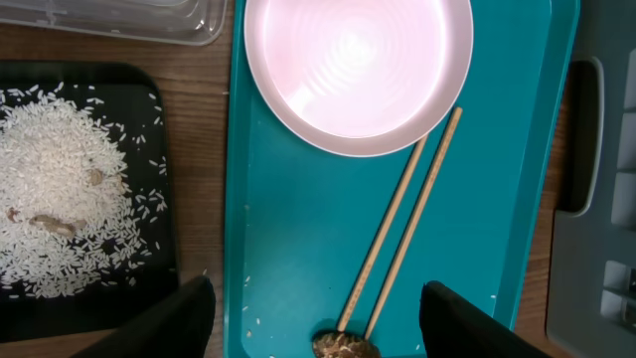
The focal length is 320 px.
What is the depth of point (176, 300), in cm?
7.5
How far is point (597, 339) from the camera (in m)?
0.32
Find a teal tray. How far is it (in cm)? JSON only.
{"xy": [308, 195], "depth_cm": 28.4}
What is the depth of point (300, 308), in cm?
30.1
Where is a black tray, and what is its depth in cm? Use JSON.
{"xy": [43, 317], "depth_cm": 24.5}
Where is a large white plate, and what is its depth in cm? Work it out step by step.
Location: (359, 61)
Edge pixels: (254, 78), (465, 78)
Apparent size = 465 - 254 = 211 px
Physical size ~ 17.4 cm
Distance from the camera = focal length * physical size / apparent size = 320 * 17.4 / 211 = 26.4 cm
